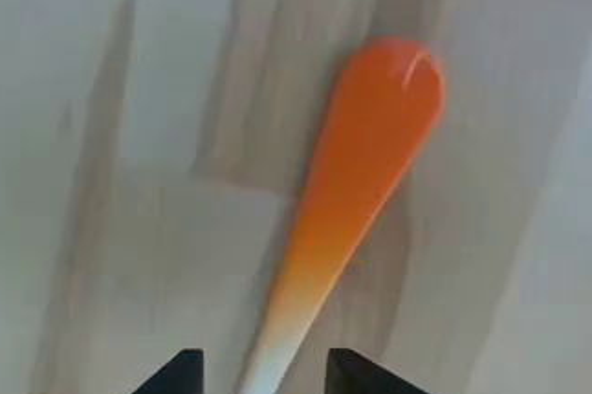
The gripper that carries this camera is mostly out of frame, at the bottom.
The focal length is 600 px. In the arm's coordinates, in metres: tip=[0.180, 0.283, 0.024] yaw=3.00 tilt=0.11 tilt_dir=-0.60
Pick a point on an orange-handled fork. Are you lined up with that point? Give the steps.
Orange-handled fork: at (345, 171)
Where the gripper would land: (280, 326)
Offset right in the picture ~ 0.012 m
Offset up in the picture ~ 0.034 m
Picture right, in the arm's axes = (cos(yaw), sin(yaw)) = (cos(3.00), sin(3.00)) = (-0.990, 0.141)
Picture up, in the arm's axes = (-sin(yaw), cos(yaw)) = (-0.141, -0.990)
Move = offset right * picture right + offset up * picture up = 0.012 * (-0.990, 0.141) + 0.034 * (-0.141, -0.990) = (-0.017, -0.032) m
New position = tip + move = (0.180, 0.283) + (-0.017, -0.032) = (0.163, 0.251) m
Length of the move = sqrt((-0.017)**2 + (-0.032)**2) = 0.036 m
Lined up (within 0.02 m)? 0.036 >= 0.02, so no
